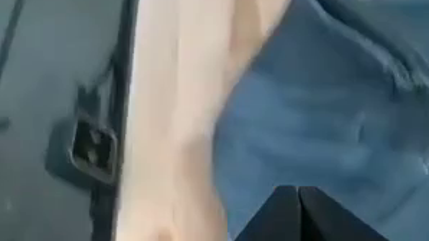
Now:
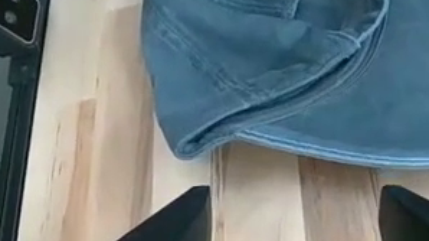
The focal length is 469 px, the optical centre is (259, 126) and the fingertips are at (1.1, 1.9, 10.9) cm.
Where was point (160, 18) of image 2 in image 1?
[230, 150]
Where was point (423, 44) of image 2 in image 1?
out of view
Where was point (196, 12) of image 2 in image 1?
[263, 143]
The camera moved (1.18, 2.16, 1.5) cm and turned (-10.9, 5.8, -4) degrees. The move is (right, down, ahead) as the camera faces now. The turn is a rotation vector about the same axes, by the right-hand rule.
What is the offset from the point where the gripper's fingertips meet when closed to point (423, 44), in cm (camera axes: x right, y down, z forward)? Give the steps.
Match in image 1: out of view, so can't triangulate
Depth by eye: about 24.5 cm
Right of the camera = (x - centre x) * depth / focal length = (423 - 259) * 24.5 / 469 = 8.6 cm
Down from the camera = (y - centre y) * depth / focal length = (44 - 126) * 24.5 / 469 = -4.3 cm
From the fingertips = (right, down, depth) - fingertips = (8.6, -4.3, 24.5) - (1.1, 1.9, 10.9) = (7.5, -6.2, 13.6) cm
Would closing now pinch that exact spot? no
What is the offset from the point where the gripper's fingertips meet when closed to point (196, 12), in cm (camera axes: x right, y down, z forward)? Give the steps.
Match in image 1: (263, 143)
Lens distortion: small
Corrected for the turn = (263, 143) rotated by (10.9, -5.8, 4) degrees = (217, 52)
Parallax in y = 52 - 12 = 40 px
Pixels from centre = 52 - 126 = -74 px
Depth = (focal length * move down - pixels from centre * move ahead) / parallax = (469 * 2.16 - (-74) * 1.5) / 40 = (1013.04 - (-111)) / 40 = 1124.04 / 40 = 28.1 cm
Right of the camera = (x - centre x) * depth / focal length = (196 - 259) * 28.1 / 469 = -3.8 cm
Down from the camera = (y - centre y) * depth / focal length = (12 - 126) * 28.1 / 469 = -6.8 cm
From the fingertips = (right, down, depth) - fingertips = (-3.8, -6.8, 28.1) - (1.1, 1.9, 10.9) = (-4.9, -8.7, 17.2) cm
Would closing now pinch that exact spot? no
